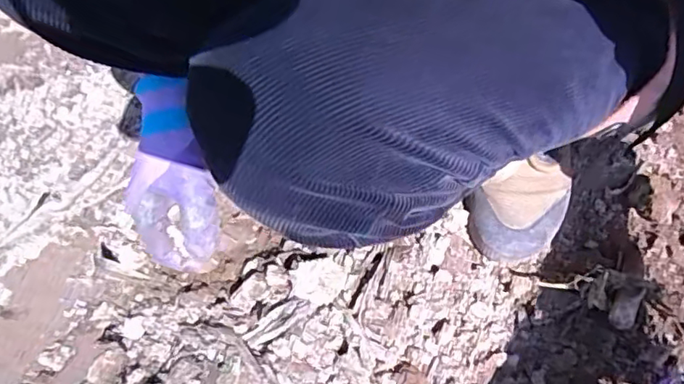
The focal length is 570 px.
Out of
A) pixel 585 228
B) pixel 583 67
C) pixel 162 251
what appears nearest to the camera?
pixel 583 67

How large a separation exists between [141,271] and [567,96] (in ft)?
1.403

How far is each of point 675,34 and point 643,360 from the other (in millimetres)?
267

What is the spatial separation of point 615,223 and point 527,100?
1.153 ft

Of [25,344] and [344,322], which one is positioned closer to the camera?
[344,322]

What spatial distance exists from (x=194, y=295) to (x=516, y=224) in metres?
0.293

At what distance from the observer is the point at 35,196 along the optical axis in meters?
0.600

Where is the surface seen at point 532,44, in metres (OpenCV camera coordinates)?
(0.093, -0.071, 0.265)

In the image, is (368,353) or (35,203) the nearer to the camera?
(368,353)

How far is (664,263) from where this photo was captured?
0.517 metres

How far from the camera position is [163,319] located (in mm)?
520

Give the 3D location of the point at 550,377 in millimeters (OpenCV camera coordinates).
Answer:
(182, 161, 473)

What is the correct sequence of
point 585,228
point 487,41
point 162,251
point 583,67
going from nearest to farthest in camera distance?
point 487,41, point 583,67, point 162,251, point 585,228

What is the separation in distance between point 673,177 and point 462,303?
0.860 ft

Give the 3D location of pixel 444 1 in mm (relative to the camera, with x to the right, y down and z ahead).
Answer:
(46, -84, 246)

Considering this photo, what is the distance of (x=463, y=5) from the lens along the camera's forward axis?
0.249m

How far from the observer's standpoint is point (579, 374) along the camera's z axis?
0.469 meters

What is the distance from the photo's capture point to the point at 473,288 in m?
0.505

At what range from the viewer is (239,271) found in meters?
0.541

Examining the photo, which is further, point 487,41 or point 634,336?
point 634,336

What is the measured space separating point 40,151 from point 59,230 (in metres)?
0.094

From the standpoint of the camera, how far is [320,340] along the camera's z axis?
490mm

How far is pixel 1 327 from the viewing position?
1.831 ft
